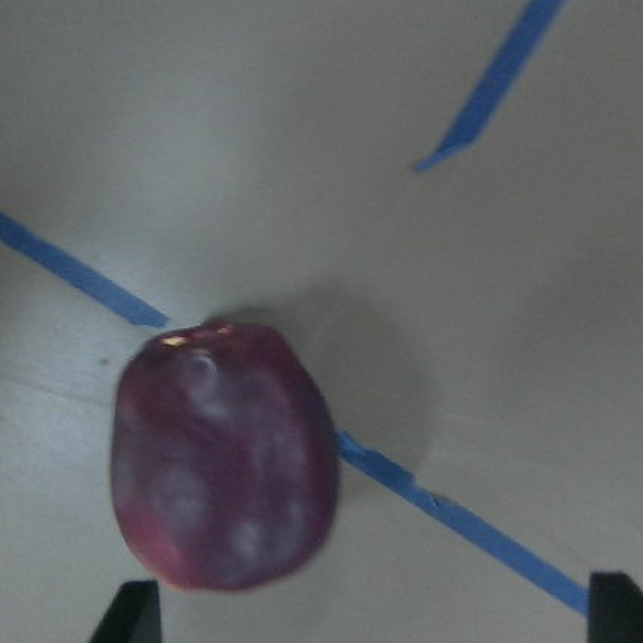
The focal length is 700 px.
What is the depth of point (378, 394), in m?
0.260
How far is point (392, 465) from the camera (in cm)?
26.4
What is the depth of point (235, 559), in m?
0.219
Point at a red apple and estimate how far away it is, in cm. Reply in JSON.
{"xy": [226, 460], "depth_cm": 21.4}
